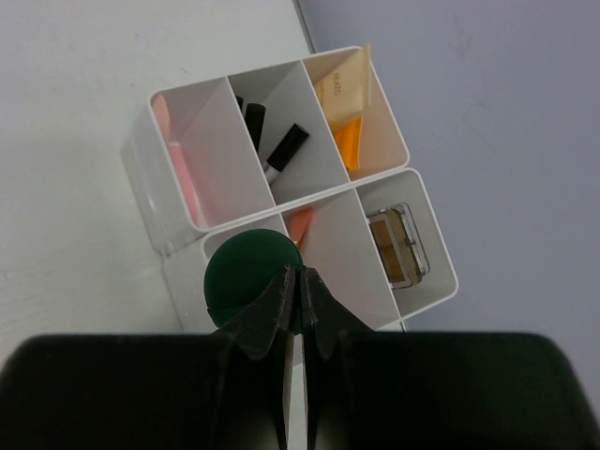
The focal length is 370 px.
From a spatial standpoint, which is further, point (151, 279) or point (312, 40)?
point (312, 40)

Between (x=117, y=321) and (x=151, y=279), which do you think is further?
(x=151, y=279)

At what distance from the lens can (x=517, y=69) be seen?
0.354 meters

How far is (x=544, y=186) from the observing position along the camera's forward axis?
351 millimetres

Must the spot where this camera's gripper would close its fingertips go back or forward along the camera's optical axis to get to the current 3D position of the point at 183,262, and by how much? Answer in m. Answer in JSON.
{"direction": "forward", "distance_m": 0.087}

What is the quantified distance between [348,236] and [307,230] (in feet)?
0.124

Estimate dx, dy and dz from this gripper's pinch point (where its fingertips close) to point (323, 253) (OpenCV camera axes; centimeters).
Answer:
(2.0, 0.2, 13.1)

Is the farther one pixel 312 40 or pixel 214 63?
pixel 312 40

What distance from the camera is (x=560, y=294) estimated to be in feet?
1.157

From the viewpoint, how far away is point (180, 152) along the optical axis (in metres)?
0.295

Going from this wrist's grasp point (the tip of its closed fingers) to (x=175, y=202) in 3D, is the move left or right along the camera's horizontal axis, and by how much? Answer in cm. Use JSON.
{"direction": "left", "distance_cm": 7.3}

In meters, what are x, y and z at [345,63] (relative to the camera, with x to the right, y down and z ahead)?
(0.034, -0.112, 0.258)

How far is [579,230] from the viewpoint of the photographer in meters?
0.335

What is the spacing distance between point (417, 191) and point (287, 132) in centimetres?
10.1

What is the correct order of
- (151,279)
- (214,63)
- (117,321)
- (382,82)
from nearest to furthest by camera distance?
1. (117,321)
2. (151,279)
3. (214,63)
4. (382,82)

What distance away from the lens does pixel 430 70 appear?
1.356 feet

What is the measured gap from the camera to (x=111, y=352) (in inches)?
1.31

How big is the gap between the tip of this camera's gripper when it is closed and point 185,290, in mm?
123

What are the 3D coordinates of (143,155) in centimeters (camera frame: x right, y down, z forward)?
(-10.0, -4.5, 24.1)

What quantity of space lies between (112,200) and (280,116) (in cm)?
13.5

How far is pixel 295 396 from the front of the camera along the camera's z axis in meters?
0.269

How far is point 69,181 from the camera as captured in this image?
24.4 centimetres

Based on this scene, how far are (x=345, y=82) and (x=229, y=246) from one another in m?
0.157

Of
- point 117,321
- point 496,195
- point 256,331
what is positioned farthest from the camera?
point 496,195

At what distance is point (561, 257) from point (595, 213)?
49 mm

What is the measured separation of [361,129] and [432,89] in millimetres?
188

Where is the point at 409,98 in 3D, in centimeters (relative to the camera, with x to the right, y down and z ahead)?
(13.3, -14.7, 43.5)
